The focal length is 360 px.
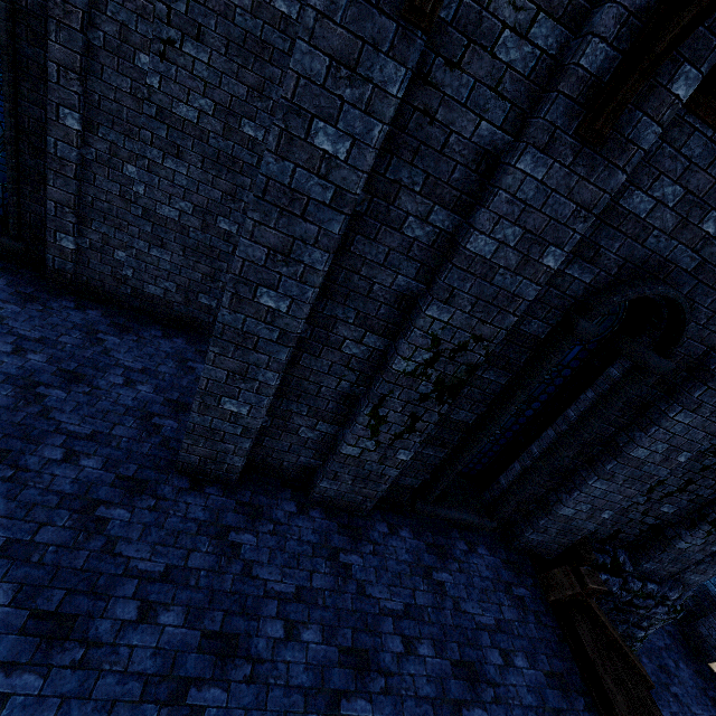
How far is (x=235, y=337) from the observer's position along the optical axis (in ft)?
12.3

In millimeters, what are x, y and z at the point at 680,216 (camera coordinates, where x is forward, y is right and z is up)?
(3594, 3240, 1421)

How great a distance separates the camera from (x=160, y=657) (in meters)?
3.35

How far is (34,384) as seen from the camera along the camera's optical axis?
4.95 metres

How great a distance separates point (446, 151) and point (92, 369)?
229 inches

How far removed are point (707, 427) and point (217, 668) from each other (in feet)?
21.8

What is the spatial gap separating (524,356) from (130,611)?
5.05 metres

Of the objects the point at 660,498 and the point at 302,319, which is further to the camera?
the point at 660,498

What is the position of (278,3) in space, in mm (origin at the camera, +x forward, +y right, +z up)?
(4766, -1065, 4714)

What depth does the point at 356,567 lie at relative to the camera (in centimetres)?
487

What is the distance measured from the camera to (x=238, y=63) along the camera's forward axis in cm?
508

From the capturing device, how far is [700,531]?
6387 mm

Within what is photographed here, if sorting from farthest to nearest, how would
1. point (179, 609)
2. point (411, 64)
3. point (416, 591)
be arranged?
point (416, 591) → point (179, 609) → point (411, 64)

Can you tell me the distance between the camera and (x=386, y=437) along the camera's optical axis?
4688mm

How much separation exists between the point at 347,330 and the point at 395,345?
579 mm

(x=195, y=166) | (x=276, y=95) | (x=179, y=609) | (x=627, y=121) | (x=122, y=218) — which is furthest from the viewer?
(x=122, y=218)

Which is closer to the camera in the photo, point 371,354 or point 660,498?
point 371,354

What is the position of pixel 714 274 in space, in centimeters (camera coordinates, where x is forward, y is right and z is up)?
(396, 394, 92)

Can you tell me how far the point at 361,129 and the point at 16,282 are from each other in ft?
23.0

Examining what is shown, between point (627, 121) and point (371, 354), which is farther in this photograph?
point (371, 354)

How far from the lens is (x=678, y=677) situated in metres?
9.56

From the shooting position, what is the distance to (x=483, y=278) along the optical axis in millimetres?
3539

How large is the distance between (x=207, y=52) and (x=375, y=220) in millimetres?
4017
